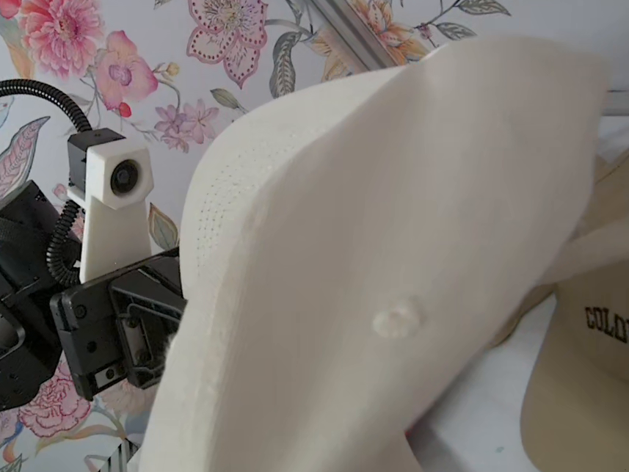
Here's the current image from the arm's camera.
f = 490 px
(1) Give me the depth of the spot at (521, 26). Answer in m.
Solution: 0.606
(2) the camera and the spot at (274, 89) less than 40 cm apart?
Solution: No
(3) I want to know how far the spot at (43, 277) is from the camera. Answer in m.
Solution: 0.302
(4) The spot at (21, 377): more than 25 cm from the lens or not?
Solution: Yes
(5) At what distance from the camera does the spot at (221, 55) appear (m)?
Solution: 0.763
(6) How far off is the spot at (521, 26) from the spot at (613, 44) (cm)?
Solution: 9.4
